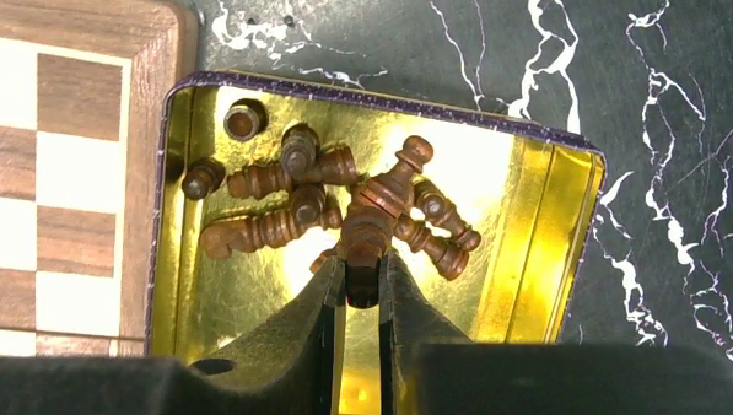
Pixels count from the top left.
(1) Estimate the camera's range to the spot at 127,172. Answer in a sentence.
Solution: The camera sees the spot at 127,172 at a depth of 22.0 cm.
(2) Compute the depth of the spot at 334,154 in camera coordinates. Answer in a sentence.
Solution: The estimated depth of the spot at 334,154 from the camera is 22.5 cm.
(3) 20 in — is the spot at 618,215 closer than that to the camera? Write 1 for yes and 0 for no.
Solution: 1
